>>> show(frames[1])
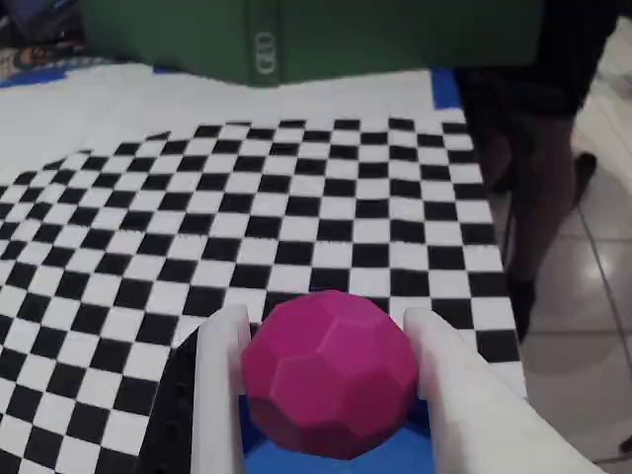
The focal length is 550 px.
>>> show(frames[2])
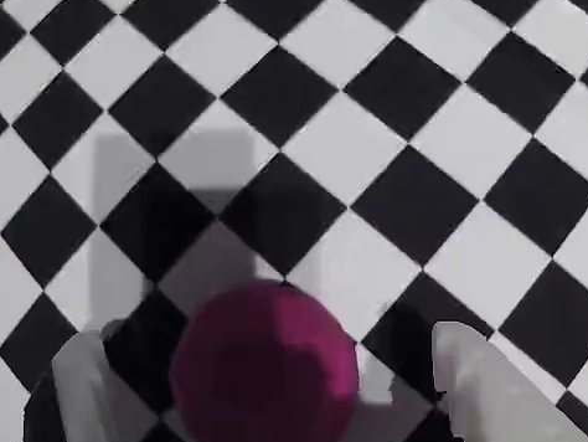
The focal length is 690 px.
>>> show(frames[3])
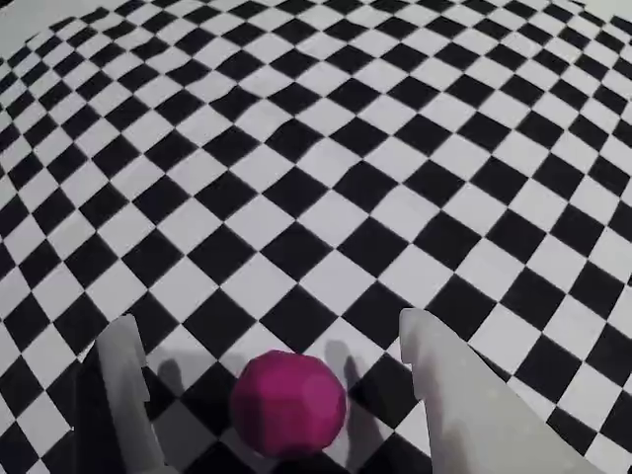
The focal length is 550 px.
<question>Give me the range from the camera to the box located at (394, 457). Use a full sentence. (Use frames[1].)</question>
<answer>The box located at (394, 457) sits 19.9 centimeters from the camera.</answer>
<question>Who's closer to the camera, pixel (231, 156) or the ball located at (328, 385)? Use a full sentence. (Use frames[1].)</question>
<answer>Of pixel (231, 156) and the ball located at (328, 385), the shallower in depth is the ball located at (328, 385).</answer>
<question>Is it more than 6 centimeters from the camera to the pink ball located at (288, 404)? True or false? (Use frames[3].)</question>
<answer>True</answer>
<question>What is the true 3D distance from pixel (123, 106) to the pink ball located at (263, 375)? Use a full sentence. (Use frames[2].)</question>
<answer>The segment joining pixel (123, 106) and the pink ball located at (263, 375) has a length of 8.2 centimeters.</answer>
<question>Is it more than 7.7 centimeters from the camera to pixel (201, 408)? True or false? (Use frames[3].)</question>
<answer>True</answer>
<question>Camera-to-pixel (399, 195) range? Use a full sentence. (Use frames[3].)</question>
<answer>From the look of it, pixel (399, 195) is 21.7 centimeters from the camera.</answer>
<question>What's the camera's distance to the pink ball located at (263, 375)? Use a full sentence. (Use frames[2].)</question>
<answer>From where the picture was taken, the pink ball located at (263, 375) is about 10.8 centimeters away.</answer>
